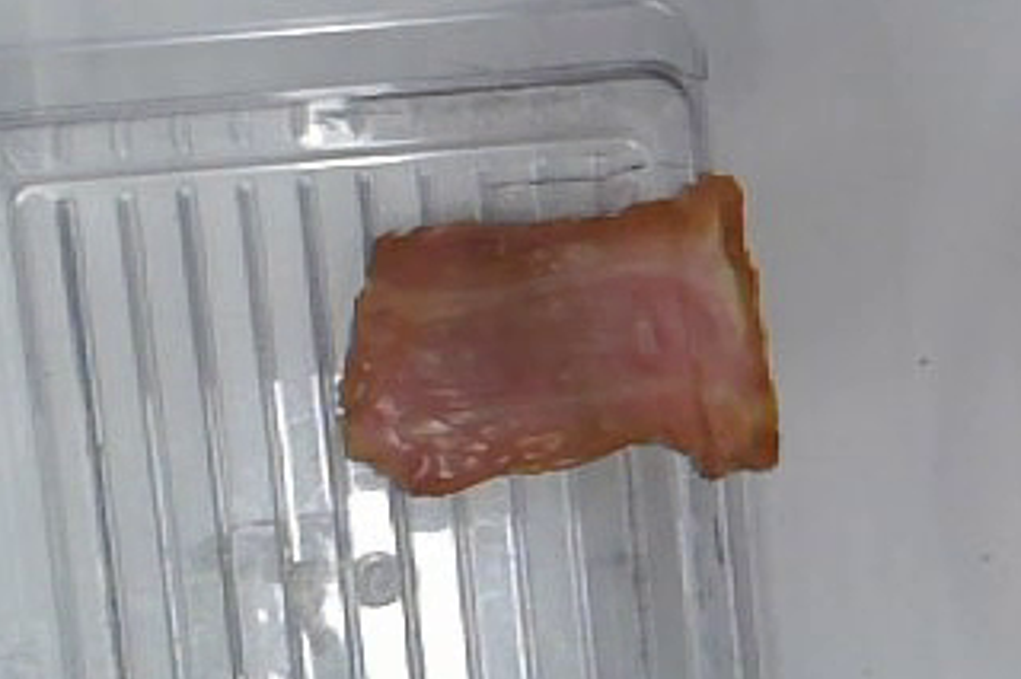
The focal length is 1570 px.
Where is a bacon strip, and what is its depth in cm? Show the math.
Position in the image: (521, 345)
Opposite edges: (529, 224), (569, 467)
Apparent size = √((569 − 529)² + (467 − 224)²) = 246 px
Real size ≈ 4.5 cm
Distance = focal length × real size ÷ apparent size = 1570 × 4.5 ÷ 246 = 28.7 cm
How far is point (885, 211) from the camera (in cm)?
29.8
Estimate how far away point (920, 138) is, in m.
0.297
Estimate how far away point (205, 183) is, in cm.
29.3
